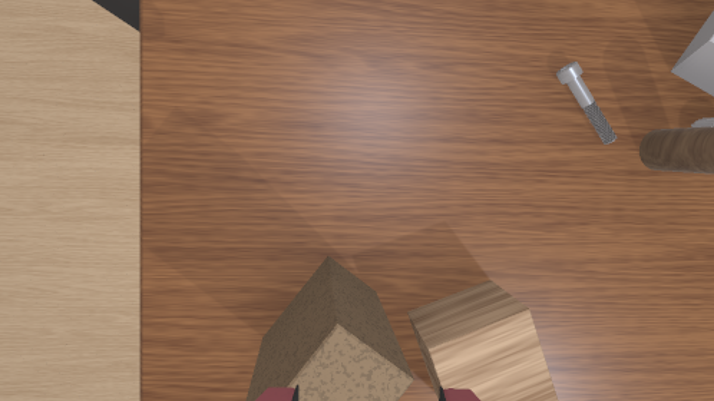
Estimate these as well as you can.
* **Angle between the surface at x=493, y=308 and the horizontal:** 90°
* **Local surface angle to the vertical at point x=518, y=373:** 90°
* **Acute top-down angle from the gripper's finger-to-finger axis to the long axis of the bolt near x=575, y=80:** 54°
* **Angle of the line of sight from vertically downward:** 8°
